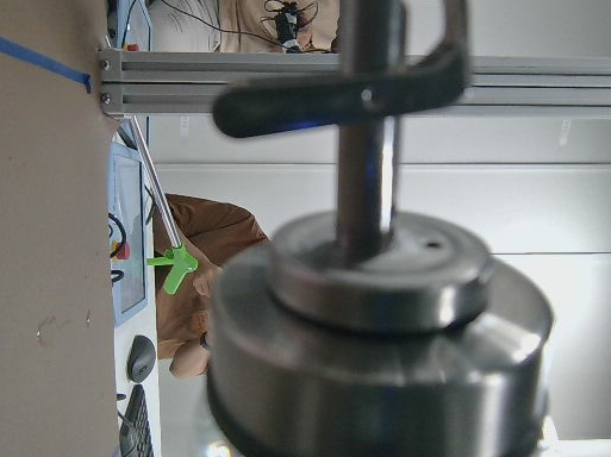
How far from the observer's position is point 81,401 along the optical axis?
0.506 m

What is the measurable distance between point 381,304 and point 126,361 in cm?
98.1

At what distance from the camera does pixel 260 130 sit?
6.21 inches

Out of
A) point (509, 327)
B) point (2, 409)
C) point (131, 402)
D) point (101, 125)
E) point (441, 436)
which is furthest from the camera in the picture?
point (131, 402)

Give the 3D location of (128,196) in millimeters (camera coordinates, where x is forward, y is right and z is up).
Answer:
(952, -308, 55)

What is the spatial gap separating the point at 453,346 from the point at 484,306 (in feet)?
0.083

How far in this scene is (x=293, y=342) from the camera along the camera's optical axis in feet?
0.543

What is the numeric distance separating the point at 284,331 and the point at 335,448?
1.44 inches

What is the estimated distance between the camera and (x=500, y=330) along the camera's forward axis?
0.178m

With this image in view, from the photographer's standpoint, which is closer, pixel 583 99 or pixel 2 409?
pixel 2 409

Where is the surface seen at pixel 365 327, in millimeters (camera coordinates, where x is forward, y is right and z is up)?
(164, 18, -30)

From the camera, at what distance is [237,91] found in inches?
6.10

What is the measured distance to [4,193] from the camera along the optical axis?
363mm

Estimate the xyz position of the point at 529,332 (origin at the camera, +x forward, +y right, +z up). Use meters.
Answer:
(0.180, 0.073, -0.034)

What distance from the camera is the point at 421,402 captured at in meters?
0.152

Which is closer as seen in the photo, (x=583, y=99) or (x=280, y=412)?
(x=280, y=412)

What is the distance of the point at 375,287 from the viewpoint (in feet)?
0.532

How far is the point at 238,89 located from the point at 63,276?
14.58 inches

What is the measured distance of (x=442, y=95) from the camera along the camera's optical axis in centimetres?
18.5

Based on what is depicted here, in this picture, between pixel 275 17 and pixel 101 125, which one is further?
pixel 275 17

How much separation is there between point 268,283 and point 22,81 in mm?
301

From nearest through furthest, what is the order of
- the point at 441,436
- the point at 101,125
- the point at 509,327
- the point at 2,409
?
the point at 441,436
the point at 509,327
the point at 2,409
the point at 101,125

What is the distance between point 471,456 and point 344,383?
0.045 meters
